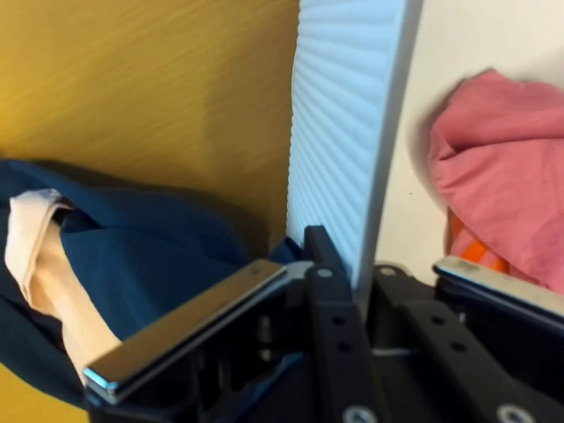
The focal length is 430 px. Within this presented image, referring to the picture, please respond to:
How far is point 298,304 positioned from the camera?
4.88 inches

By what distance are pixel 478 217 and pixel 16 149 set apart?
0.323 metres

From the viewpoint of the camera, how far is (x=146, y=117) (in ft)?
0.950

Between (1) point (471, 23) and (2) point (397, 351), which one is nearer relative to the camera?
(2) point (397, 351)

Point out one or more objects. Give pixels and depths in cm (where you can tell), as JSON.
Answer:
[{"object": "table", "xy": [147, 100], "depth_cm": 28.5}, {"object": "bin", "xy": [341, 129]}]

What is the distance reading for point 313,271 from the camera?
0.127m

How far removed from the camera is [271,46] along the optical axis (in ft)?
0.906

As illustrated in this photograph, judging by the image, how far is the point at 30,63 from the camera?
0.271m

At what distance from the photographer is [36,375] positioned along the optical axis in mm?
339

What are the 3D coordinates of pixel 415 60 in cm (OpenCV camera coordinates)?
(8.6, -9.8, 28.4)

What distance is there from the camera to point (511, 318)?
116 millimetres

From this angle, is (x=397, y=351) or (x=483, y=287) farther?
(x=483, y=287)

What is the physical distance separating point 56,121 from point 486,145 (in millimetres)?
287

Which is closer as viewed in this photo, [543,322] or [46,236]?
[543,322]

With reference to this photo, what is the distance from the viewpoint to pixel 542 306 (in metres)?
0.112

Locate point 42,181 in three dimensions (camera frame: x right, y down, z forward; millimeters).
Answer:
(-159, -20, 277)

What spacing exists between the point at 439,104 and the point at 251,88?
0.127 metres

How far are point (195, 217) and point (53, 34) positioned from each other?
5.74 inches
